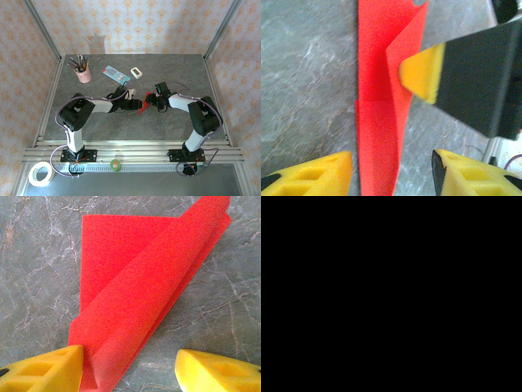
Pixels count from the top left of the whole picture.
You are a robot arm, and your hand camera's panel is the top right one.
Which way should the end effector shift to line up with the thin folded bright red paper at <377, 134>, left or right? -> left
What advance is still needed to bring the fingertips level with the thin folded bright red paper at <377, 134>, in inches? Number only. -> 1.2
